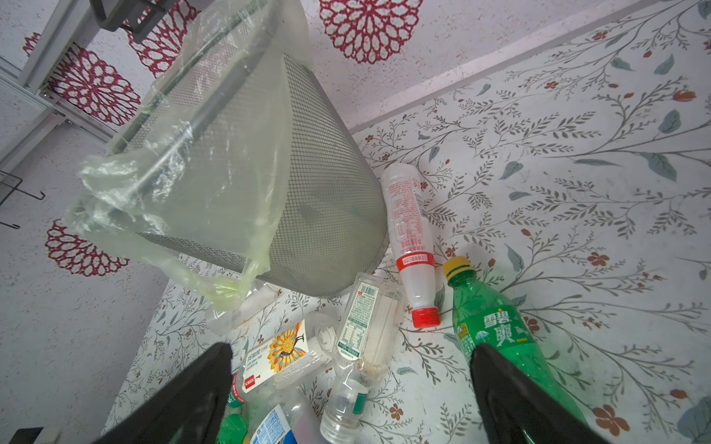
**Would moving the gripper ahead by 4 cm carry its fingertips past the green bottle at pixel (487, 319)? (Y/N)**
N.

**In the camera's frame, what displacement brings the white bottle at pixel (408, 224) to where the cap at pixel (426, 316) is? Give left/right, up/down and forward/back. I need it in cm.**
right 1.1, down 9.4, back 3.6

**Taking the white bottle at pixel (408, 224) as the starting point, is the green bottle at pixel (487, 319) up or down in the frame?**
down

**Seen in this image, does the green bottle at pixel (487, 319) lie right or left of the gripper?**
right

